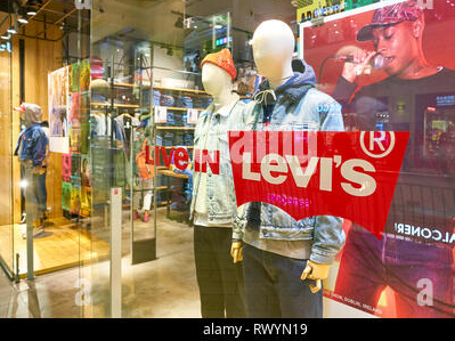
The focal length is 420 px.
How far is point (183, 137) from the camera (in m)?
2.070
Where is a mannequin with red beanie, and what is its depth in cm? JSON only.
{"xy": [216, 193], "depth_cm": 195.7}
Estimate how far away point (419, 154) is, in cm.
143.5
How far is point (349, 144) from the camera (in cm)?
155.1
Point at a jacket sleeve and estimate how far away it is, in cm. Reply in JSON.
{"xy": [328, 222], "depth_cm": 161.9}
